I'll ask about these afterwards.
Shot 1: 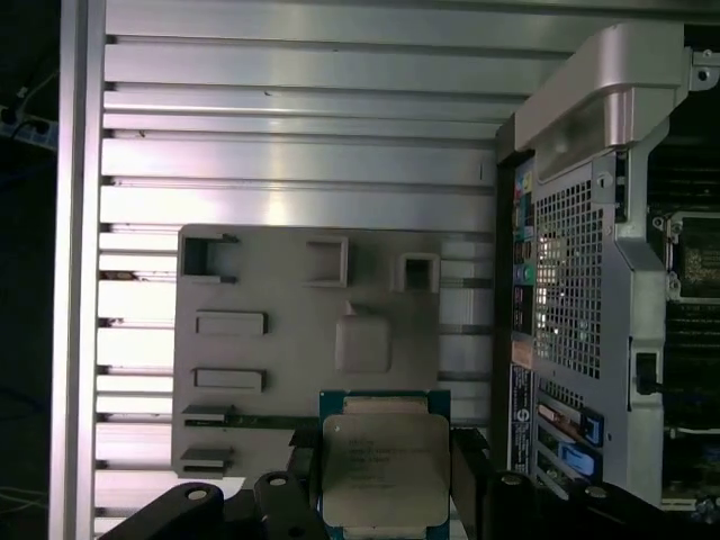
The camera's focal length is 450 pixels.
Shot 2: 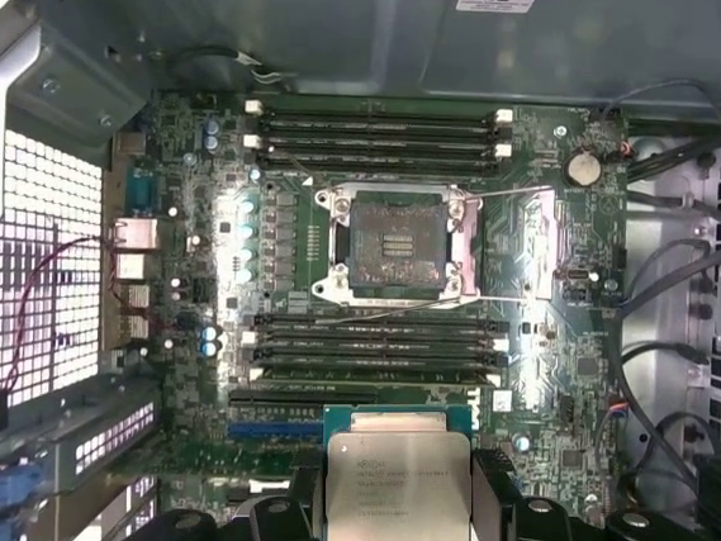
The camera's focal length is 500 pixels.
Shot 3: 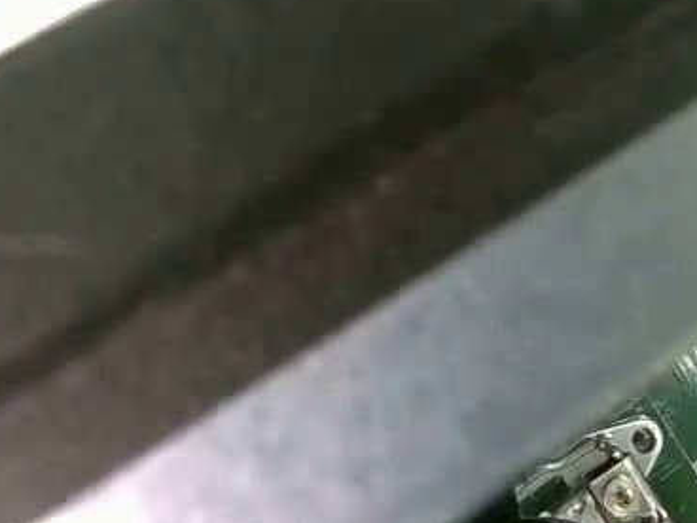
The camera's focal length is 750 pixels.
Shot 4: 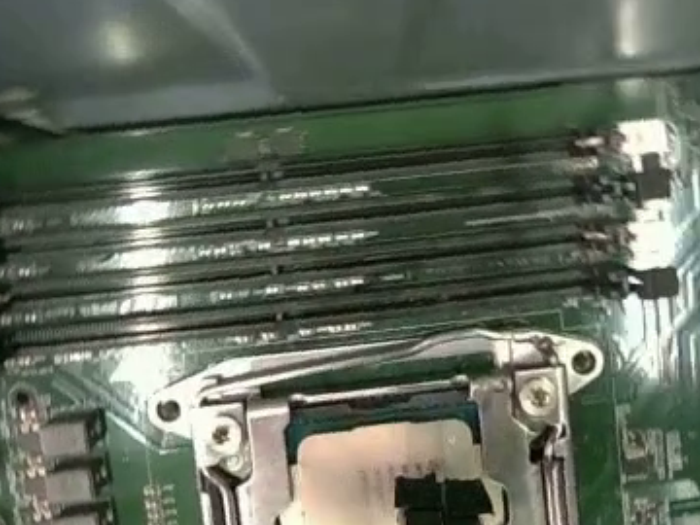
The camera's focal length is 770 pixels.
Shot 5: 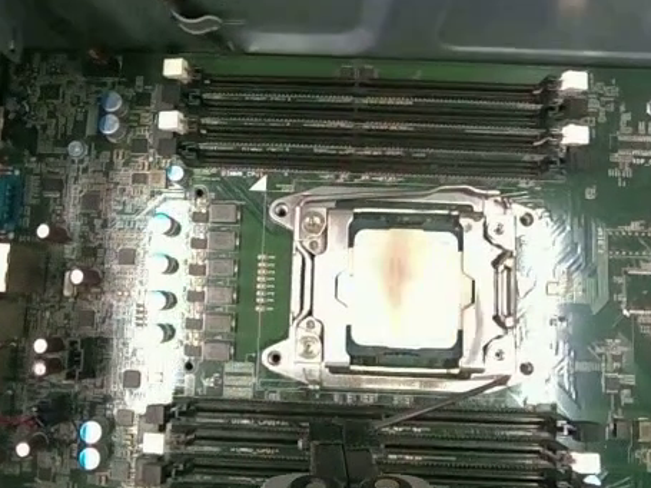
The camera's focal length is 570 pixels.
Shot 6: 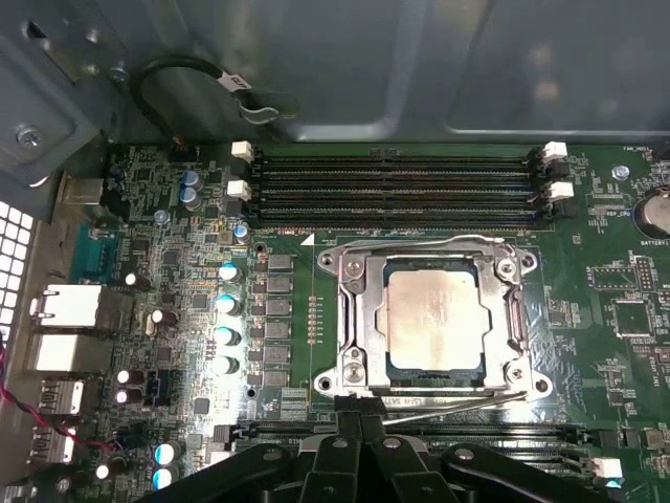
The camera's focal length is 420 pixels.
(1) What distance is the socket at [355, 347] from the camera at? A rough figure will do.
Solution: 184 mm
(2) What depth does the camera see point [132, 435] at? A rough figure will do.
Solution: 171 mm
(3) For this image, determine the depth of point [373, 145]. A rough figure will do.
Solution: 215 mm
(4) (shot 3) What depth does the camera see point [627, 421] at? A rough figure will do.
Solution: 172 mm
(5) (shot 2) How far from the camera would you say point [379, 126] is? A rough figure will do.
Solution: 310 mm
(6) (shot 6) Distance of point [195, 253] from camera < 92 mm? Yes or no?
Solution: no
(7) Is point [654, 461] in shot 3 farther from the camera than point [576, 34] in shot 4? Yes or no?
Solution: yes
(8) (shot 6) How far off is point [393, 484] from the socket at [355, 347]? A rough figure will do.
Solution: 95 mm
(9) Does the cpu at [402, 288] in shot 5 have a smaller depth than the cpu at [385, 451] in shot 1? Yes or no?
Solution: no
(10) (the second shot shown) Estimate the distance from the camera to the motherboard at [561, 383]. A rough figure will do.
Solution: 311 mm
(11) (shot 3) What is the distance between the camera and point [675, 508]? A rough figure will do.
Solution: 171 mm
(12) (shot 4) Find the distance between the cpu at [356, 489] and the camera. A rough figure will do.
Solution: 173 mm
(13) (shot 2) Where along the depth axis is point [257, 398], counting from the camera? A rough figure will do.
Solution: 306 mm
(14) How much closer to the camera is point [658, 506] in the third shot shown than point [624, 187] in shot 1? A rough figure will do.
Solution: 61 mm
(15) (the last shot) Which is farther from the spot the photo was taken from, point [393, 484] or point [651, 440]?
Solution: point [651, 440]
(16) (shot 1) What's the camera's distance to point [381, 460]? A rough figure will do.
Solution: 143 mm
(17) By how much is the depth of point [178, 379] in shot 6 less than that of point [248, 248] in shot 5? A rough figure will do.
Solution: 35 mm
